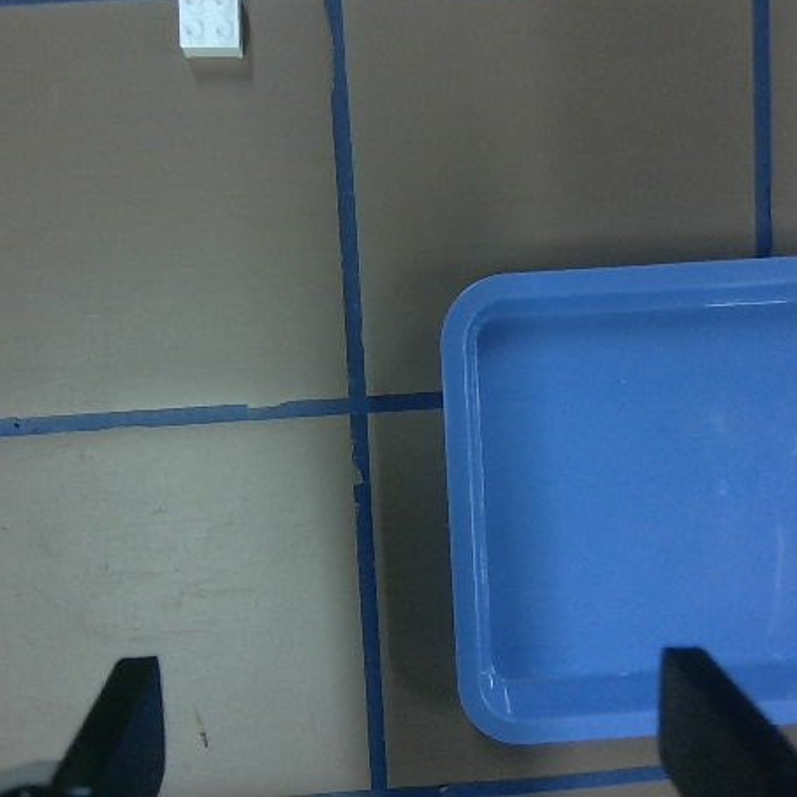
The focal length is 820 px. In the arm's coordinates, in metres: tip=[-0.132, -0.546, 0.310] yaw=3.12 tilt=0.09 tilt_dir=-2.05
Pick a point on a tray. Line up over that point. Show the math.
Tray: at (674, 435)
Where the gripper would land: (346, 458)
Error right in the picture ≈ 0.192 m
Error up in the picture ≈ 0.008 m
Picture right, in the arm's axes = (cos(yaw), sin(yaw)) = (cos(3.12), sin(3.12)) = (-1.000, 0.022)
Picture up, in the arm's axes = (-sin(yaw), cos(yaw)) = (-0.022, -1.000)
Move = error right × picture right + error up × picture up = 0.192 × (-1.000, 0.022) + 0.008 × (-0.022, -1.000) = (-0.192, -0.004) m
Target = tip + move = (-0.132, -0.546) + (-0.192, -0.004) = (-0.324, -0.550) m
Length of the move = √((-0.192)² + (-0.004)²) = 0.192 m
Lined up before the move (within 0.02 m)? 0.192 ≥ 0.02, so no
